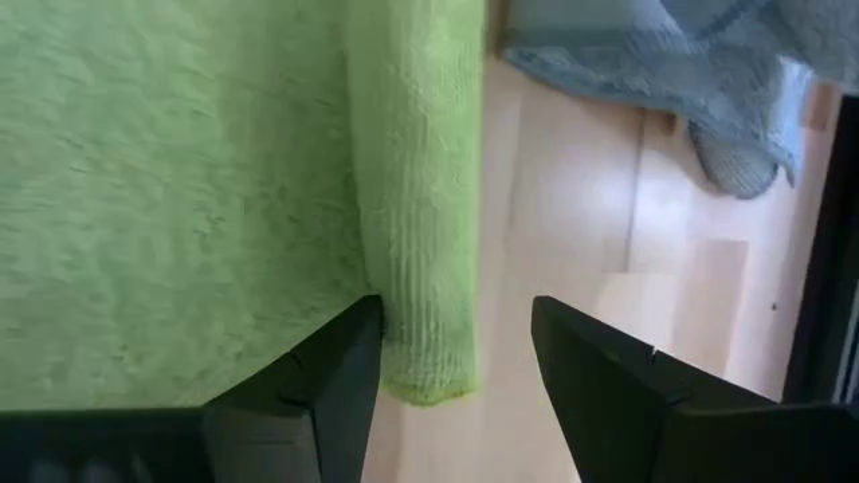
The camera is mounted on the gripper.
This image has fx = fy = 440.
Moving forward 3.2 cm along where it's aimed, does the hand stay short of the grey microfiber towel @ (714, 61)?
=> Yes.
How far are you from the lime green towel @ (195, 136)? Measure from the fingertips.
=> Looks like 0.078 m.
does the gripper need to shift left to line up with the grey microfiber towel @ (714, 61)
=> No.
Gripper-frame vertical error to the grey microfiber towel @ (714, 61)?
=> Shift 0.062 m up.
